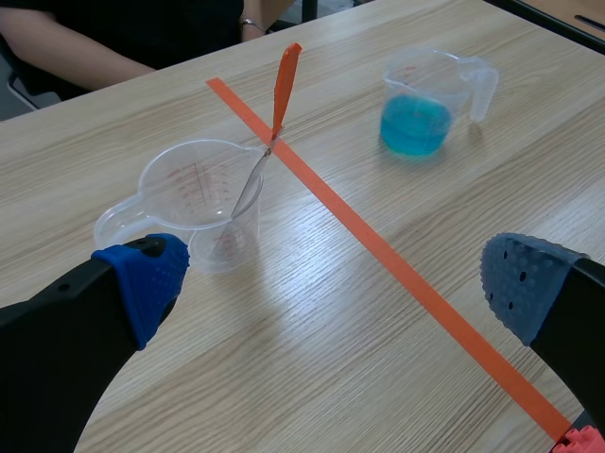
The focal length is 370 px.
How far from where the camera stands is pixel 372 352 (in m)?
0.295

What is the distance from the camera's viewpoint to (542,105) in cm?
49.5

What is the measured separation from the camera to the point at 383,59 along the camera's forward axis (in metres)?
0.546

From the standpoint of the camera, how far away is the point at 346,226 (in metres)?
0.367

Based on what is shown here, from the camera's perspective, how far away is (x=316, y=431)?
10.28 inches

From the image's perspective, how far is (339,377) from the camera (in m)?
0.283

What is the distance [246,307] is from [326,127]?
0.814 feet

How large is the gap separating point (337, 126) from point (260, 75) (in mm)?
146

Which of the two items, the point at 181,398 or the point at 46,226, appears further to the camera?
the point at 46,226

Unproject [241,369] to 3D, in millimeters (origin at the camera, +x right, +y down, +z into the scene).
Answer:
(-49, 104, 284)

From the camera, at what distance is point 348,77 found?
51.6 cm

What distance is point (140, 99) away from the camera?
474mm

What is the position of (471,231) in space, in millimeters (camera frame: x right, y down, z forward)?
(165, -3, 368)

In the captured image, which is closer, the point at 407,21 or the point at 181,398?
the point at 181,398

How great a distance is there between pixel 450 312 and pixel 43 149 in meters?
0.462

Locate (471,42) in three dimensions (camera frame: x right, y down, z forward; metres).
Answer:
(0.264, -0.305, 0.585)

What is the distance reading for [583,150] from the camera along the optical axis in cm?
44.5

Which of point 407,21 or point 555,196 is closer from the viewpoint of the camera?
point 555,196

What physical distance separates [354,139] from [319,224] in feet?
0.443

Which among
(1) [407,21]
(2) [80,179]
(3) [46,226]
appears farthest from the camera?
(1) [407,21]

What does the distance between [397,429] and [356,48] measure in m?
0.519

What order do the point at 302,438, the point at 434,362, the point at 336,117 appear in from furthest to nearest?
the point at 336,117
the point at 434,362
the point at 302,438

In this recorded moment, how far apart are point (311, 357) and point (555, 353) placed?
22.5 cm
